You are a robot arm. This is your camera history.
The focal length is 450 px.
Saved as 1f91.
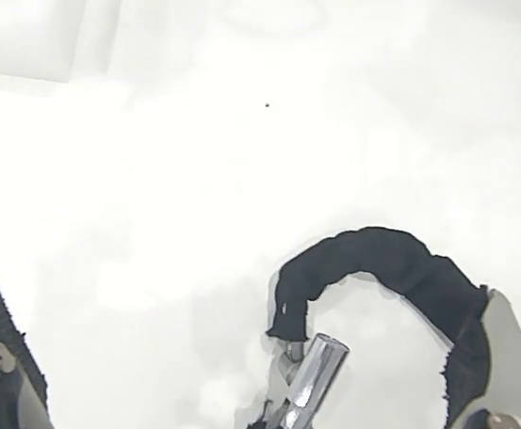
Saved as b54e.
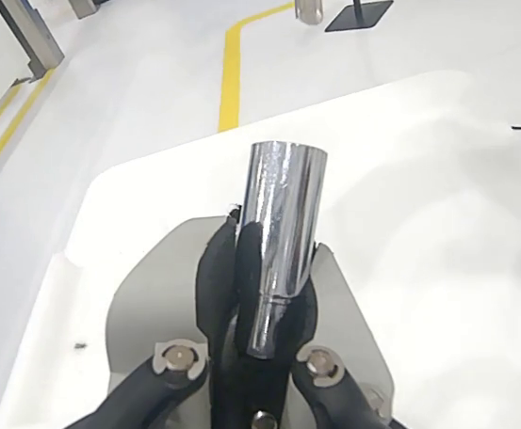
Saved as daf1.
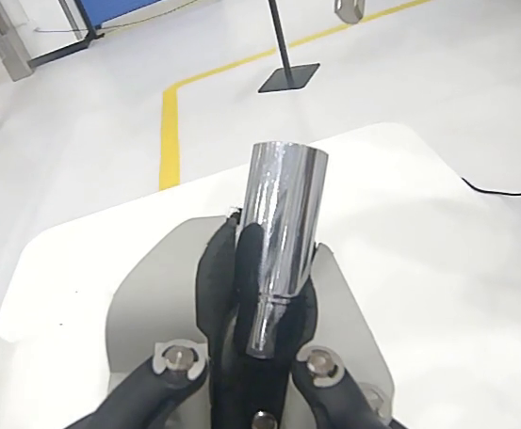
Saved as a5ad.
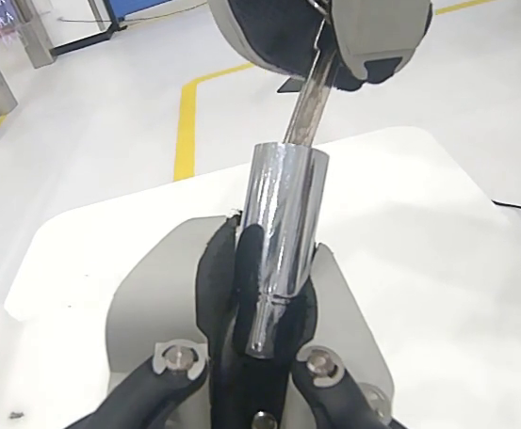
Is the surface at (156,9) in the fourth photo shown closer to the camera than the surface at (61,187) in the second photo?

No.

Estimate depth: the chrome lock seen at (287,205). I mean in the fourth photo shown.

Approximately 10.9 cm.

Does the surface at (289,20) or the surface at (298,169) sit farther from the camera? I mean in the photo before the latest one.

The surface at (289,20).

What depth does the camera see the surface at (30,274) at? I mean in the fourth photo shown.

Approximately 58.5 cm.

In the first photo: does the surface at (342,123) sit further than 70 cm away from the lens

No.

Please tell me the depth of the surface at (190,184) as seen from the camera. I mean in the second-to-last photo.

Approximately 67.7 cm.

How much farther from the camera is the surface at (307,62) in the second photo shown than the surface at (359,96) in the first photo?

199.6 cm.

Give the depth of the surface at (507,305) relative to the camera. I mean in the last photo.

Approximately 39.5 cm.

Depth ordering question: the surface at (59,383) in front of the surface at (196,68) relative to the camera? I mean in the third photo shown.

Yes.

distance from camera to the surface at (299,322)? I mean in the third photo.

Approximately 10.6 cm.

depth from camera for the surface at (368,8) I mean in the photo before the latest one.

Approximately 315.9 cm.

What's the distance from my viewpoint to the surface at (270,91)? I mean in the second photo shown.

Approximately 221.6 cm.

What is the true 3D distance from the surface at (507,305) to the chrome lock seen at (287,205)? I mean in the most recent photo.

Approximately 36.1 cm.

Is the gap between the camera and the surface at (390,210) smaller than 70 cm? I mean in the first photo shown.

Yes.

